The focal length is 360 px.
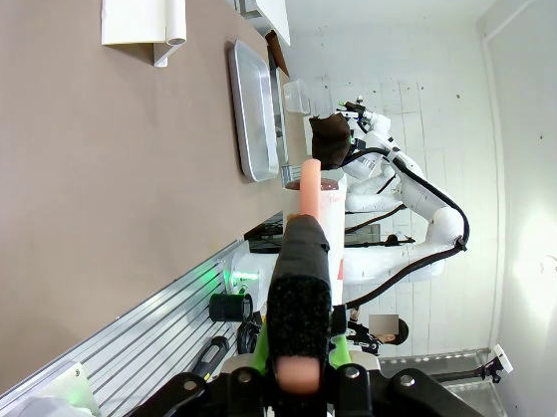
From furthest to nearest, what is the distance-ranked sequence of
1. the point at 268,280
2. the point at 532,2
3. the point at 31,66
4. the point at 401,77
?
the point at 401,77, the point at 532,2, the point at 268,280, the point at 31,66

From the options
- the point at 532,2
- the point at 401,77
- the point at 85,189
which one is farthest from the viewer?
the point at 401,77

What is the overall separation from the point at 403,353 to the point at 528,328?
1.86 meters

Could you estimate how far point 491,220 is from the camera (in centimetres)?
367.4

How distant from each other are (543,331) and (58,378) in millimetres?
3573

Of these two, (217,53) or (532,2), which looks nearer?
(217,53)

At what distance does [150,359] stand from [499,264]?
13.911 feet

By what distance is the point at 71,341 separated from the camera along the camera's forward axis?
1.030ft

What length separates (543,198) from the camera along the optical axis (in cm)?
258.8

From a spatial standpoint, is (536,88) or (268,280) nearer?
(268,280)

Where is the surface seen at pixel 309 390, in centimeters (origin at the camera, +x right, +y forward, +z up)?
(0.9, 9.8, -5.4)

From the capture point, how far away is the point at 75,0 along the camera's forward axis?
32.9 centimetres

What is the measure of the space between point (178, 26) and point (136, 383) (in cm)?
60.1

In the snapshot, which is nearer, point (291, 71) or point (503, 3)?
point (503, 3)

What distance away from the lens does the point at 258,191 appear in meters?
0.97

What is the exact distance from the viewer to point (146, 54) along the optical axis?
1.598ft

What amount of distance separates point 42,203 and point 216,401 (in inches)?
11.79

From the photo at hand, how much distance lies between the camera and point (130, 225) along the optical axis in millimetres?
439

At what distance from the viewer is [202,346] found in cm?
87.9

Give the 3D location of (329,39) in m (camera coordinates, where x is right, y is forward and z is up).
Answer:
(0.588, 3.842, 1.951)

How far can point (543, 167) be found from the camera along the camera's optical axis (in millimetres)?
2530

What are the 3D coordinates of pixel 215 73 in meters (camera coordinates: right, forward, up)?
(-0.135, 0.741, 0.294)

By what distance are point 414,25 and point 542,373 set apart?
382.1 cm
